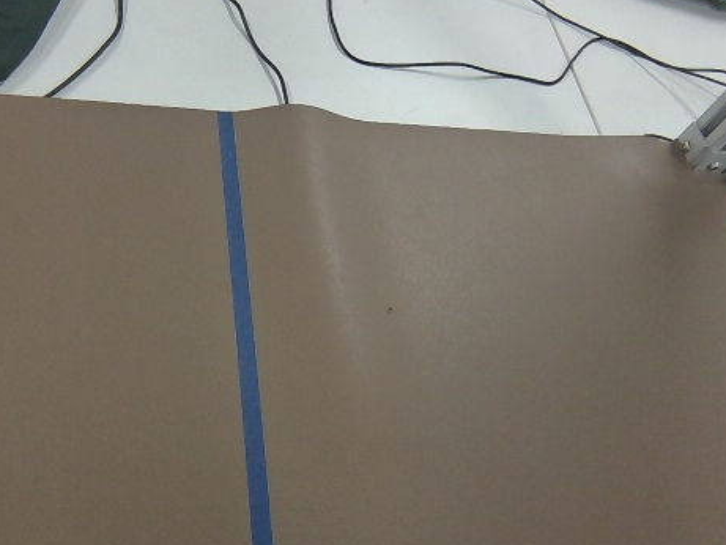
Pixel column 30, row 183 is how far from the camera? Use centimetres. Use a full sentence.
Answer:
Looking through the camera, pixel column 30, row 183 is about 41.5 centimetres away.
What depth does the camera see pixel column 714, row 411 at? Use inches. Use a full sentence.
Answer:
Relative to the camera, pixel column 714, row 411 sits at a depth of 18.7 inches.
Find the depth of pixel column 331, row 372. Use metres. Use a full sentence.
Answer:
Pixel column 331, row 372 has a depth from the camera of 0.410 metres.
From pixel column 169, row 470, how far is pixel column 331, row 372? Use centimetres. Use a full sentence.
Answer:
From pixel column 169, row 470 to pixel column 331, row 372 it is 10.3 centimetres.
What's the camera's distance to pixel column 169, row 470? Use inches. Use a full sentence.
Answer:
Measured from the camera, pixel column 169, row 470 is 14.0 inches away.
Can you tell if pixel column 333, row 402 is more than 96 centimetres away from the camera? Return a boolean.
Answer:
false
